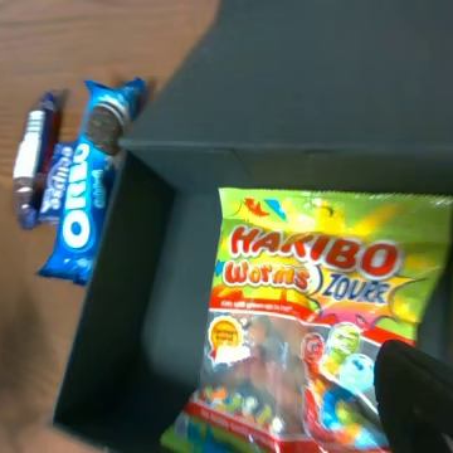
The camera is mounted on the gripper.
Hey, is the box at pixel column 326, row 95 within 41 centimetres of your fingertips right now? -> Yes
In gripper-forward terms, how far away is the glossy blue cookie packet at pixel column 111, row 111 from the tips? Give it in centimeters. -> 28.4
Can you confirm the jaws are lined up with the glossy blue cookie packet at pixel column 111, row 111 to within 3.7 centimetres? -> No
